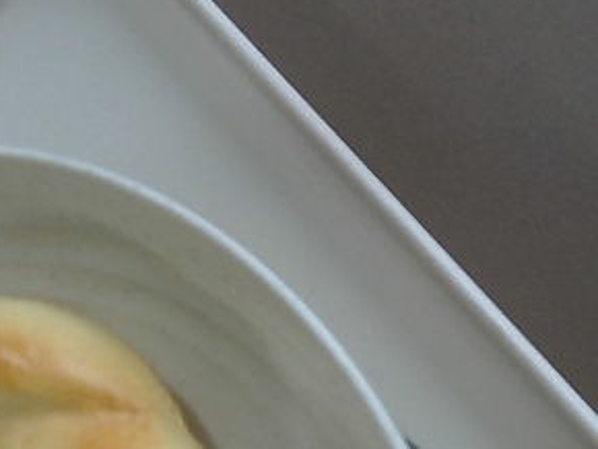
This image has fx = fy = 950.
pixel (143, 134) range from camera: 0.223 m.
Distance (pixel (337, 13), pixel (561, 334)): 0.085 m.
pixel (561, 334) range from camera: 0.177 m.
